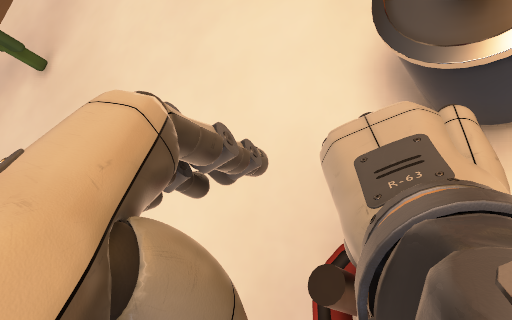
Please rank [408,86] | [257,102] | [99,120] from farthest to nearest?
[257,102], [408,86], [99,120]

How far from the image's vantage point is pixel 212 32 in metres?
0.611

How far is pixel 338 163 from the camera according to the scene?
218 mm

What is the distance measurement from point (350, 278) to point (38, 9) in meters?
1.042

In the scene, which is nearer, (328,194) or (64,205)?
(64,205)

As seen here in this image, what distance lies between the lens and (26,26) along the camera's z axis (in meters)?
1.026

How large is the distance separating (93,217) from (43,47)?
3.129 feet

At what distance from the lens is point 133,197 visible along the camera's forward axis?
4.19 inches

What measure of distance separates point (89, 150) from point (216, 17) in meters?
0.550

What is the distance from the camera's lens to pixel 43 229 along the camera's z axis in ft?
0.263

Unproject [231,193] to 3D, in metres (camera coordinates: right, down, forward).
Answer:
(-0.026, 0.035, 0.482)

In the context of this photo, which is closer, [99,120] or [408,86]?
[99,120]

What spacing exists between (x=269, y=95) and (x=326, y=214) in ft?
0.531

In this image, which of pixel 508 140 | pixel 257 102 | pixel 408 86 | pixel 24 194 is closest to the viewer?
pixel 24 194

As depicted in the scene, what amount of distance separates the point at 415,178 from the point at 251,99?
35.8 cm

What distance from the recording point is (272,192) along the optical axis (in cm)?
45.1

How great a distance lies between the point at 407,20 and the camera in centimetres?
31.6

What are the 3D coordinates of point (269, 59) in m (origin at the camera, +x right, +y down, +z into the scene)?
(0.016, -0.116, 0.527)

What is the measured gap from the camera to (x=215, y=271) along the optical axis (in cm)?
10.8

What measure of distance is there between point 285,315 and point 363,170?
0.766 feet

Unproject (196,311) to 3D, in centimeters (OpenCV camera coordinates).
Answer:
(-1.3, 3.3, 10.1)

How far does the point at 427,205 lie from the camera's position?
12.9 centimetres

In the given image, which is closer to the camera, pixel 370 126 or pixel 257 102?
pixel 370 126
